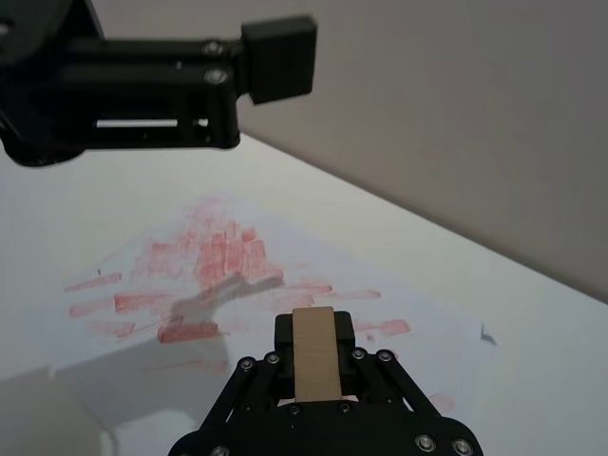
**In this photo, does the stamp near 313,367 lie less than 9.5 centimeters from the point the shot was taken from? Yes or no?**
no

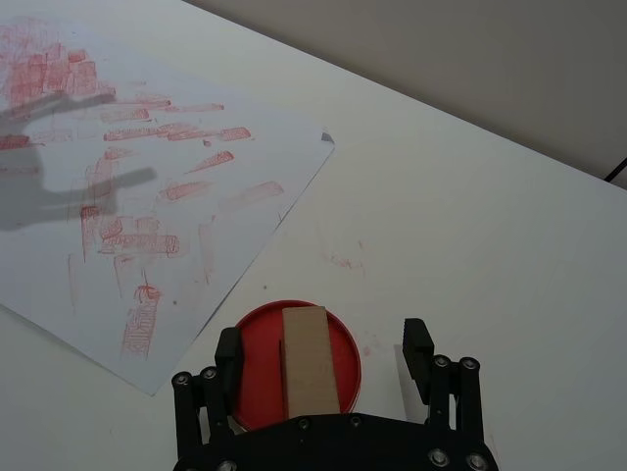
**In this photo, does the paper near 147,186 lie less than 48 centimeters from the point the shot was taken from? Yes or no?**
yes

